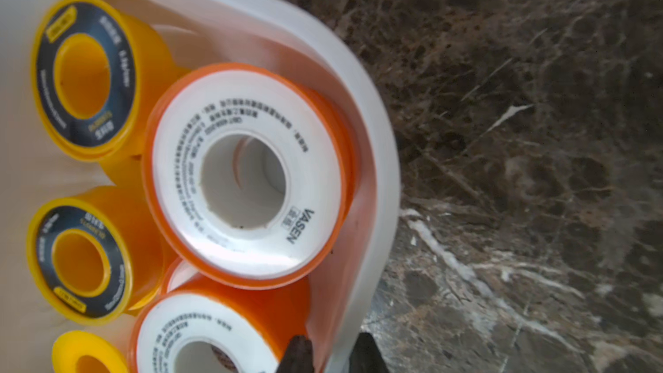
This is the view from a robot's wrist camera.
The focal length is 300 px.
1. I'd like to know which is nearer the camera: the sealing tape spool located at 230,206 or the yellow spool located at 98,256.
The sealing tape spool.
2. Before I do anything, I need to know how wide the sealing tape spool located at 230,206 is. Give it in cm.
7.1 centimetres.
